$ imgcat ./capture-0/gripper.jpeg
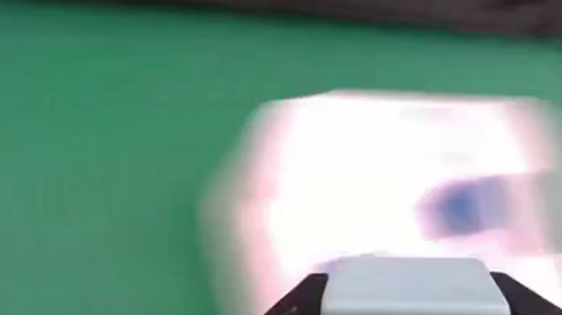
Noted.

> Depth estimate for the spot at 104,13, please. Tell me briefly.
27.1 cm.
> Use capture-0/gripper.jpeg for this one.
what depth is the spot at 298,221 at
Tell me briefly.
It's 28.0 cm away.
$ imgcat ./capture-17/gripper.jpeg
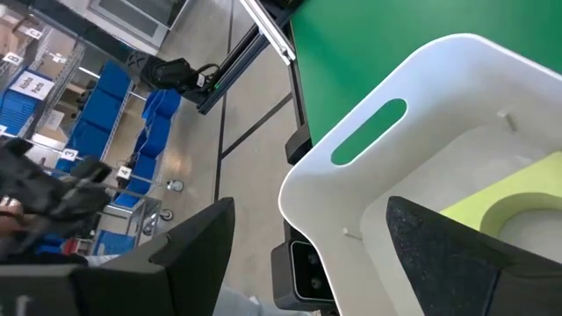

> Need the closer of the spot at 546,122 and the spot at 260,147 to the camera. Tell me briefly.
Should be the spot at 546,122.
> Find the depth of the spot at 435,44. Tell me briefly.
The camera is 13.4 cm from the spot at 435,44.
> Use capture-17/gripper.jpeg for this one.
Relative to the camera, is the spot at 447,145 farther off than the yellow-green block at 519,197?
yes
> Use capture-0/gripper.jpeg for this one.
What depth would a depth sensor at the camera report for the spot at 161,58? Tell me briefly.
27.7 cm from the camera.
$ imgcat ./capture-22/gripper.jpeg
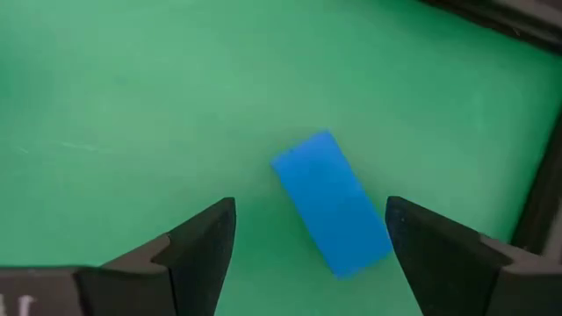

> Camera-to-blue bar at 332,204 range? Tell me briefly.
Roughly 12.4 cm from the viewpoint.
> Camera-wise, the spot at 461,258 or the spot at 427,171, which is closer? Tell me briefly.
The spot at 461,258 sits closer.
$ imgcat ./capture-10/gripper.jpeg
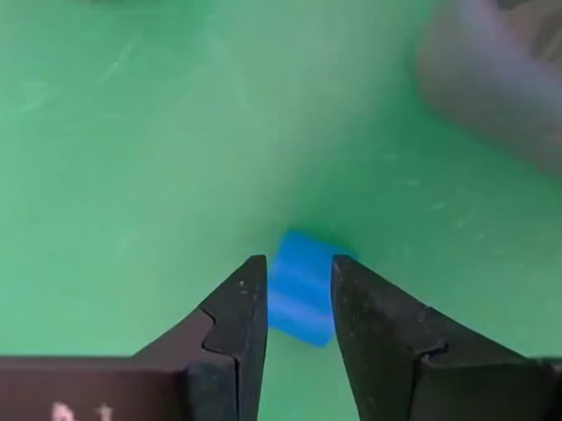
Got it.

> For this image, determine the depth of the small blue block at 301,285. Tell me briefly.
Close to 13.7 cm.
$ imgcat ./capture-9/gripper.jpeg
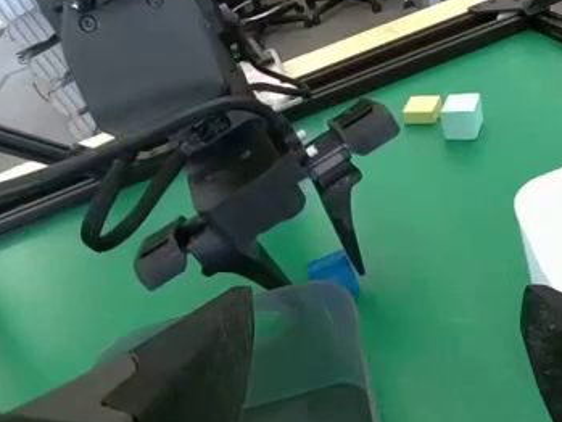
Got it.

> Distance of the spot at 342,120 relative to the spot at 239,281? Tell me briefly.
Close to 15.8 cm.
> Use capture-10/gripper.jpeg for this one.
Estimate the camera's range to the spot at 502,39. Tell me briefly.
I'd say 14.2 cm.
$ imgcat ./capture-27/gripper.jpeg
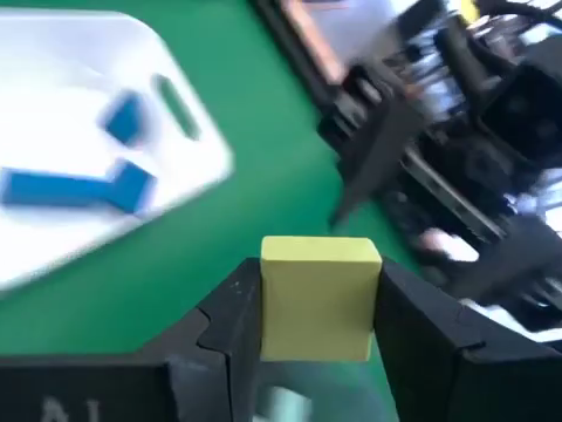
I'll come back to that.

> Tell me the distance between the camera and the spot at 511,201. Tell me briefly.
Depth: 20.5 cm.
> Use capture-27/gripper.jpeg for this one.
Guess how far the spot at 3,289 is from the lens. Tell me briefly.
Approximately 21.8 cm.
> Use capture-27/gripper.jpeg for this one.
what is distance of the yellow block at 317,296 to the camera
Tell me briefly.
Roughly 9.6 cm from the viewpoint.
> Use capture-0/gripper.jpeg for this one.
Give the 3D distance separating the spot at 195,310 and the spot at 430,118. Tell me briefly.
Around 20.2 cm, point to point.
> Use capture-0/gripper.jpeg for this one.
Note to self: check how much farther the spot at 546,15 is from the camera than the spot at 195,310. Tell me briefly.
Something like 20.1 cm.
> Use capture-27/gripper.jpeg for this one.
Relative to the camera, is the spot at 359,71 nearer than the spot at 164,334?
no
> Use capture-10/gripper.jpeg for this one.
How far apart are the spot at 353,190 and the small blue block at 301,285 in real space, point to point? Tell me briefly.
I get 4.1 cm.
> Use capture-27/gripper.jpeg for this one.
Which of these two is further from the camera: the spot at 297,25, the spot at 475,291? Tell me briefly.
The spot at 297,25 is further away.
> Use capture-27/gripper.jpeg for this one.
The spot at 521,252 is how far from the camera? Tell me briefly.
Roughly 18.1 cm.
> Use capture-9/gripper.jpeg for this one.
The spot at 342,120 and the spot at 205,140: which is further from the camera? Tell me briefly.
The spot at 342,120 is the farther one.
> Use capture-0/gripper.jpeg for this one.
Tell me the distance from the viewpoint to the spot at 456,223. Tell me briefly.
I'd estimate 32.9 cm.
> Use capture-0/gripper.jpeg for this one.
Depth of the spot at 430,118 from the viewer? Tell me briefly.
Somewhere near 35.0 cm.
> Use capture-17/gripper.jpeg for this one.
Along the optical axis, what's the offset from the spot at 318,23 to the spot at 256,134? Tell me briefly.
Depth difference is 172.4 cm.
